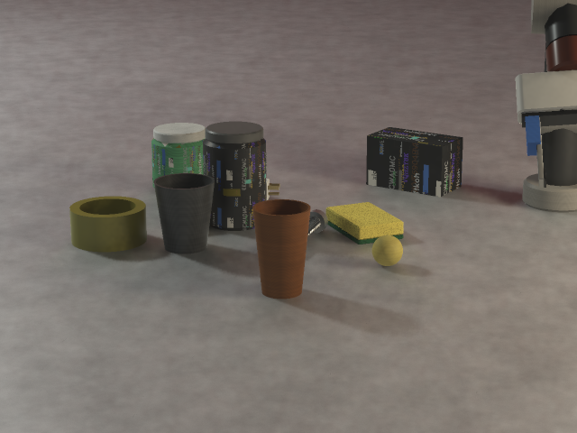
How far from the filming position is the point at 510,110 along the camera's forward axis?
2578 mm

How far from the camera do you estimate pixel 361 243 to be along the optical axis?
1764 mm

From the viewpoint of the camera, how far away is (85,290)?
5.225ft

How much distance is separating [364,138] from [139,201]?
66.7 centimetres

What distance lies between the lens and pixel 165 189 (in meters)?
1.70

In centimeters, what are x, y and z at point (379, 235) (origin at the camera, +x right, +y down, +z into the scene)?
(12.3, 2.6, 177.2)

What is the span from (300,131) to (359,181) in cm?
36.3

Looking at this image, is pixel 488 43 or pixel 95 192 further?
pixel 488 43

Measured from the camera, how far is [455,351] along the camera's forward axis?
55.52 inches

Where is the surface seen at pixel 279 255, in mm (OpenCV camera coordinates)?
(-10, 46, 1543)

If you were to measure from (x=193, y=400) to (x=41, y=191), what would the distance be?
81.1cm

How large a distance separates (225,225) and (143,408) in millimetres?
572

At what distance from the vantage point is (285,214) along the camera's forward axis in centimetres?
159.0

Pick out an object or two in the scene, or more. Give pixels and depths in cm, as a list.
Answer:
- ball [387,250]: 165.7 cm

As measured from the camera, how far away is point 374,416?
4.124ft

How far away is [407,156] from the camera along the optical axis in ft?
6.56

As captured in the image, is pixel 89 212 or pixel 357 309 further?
pixel 89 212

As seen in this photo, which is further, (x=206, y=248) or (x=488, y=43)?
(x=488, y=43)
